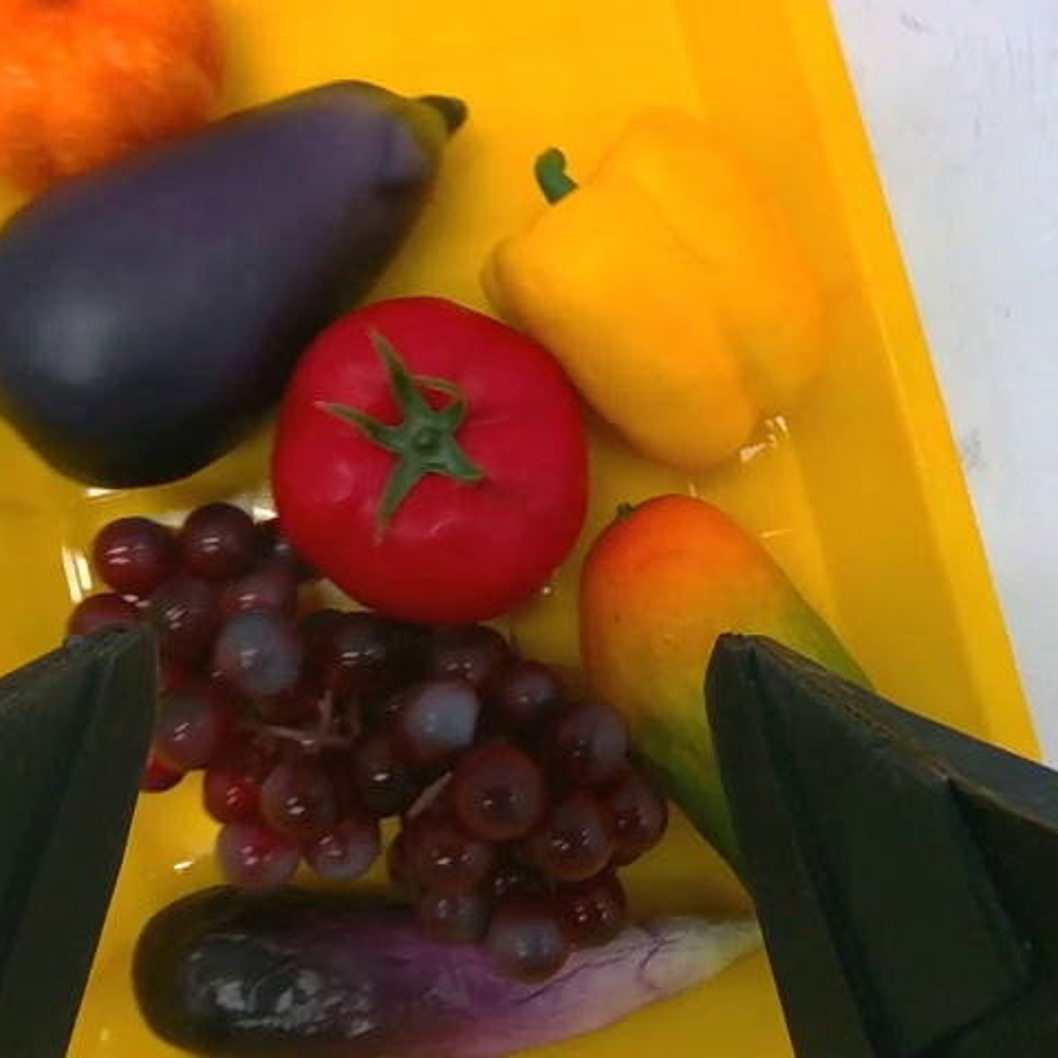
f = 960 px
Cutting the photo along a vertical line between the orange pumpkin and the purple eggplant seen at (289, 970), which half, left or right, would the orange pumpkin end up in?
Left.
To crop the orange pumpkin out of this picture while leaving the purple eggplant in, which edge, right or left, should the crop come from?
Left.
If the arms must not cross, with one working from the image's left and the other from its right, which object goes to the left arm, the red toy tomato seen at (433, 428) or the yellow pepper seen at (653, 281)?
The red toy tomato.
